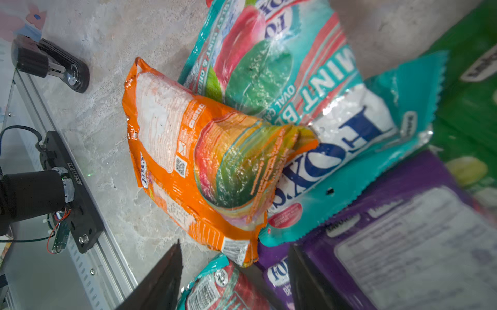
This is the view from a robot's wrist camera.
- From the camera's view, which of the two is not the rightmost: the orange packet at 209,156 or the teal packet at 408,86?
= the orange packet
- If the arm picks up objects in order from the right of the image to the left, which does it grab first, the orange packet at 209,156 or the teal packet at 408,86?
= the teal packet
